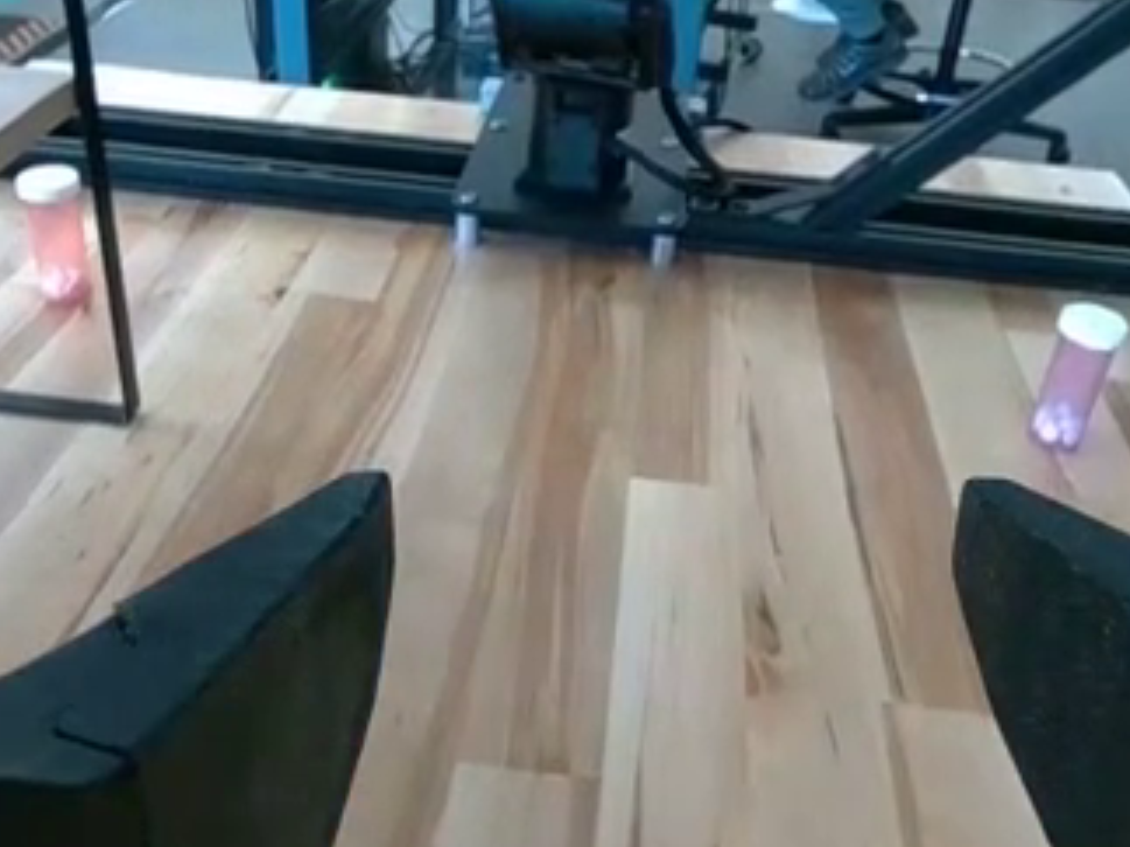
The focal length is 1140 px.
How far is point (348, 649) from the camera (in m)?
0.090
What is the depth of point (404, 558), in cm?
41.0
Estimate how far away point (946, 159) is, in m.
0.590
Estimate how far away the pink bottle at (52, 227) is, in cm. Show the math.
Real span ≈ 6.5 cm
Edge pixels: (44, 165), (62, 304)
Span in the image = √((62 − 44)² + (304 − 165)²) = 140 px
Depth = focal length × real span / span in the image = 1140 × 6.5 / 140 = 52.9 cm
